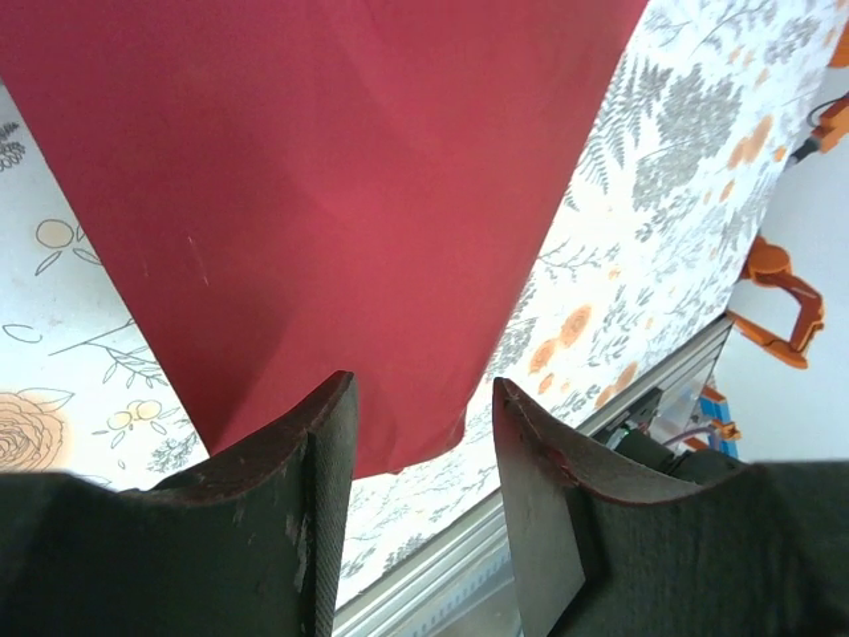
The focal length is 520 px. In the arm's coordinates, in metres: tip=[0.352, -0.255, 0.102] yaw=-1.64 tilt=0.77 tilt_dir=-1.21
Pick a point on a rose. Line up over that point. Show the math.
Rose: at (31, 430)
Where the gripper would land: (271, 271)
Error right in the image ≈ -0.094 m
Error up in the image ≈ -0.029 m
Image right, in the arm's axes = (cos(yaw), sin(yaw)) = (cos(-1.64), sin(-1.64)) = (-0.069, -0.998)
Image up, in the arm's axes = (-sin(yaw), cos(yaw)) = (0.998, -0.069)
Move = error right × image right + error up × image up = -0.094 × (-0.069, -0.998) + (-0.029) × (0.998, -0.069) = (-0.022, 0.096) m
New position = tip + move = (0.352, -0.255) + (-0.022, 0.096) = (0.330, -0.159) m
Distance to move = √((-0.022)² + 0.096²) = 0.098 m
Already lined up (within 0.02 m)? 0.098 ≥ 0.02, so no
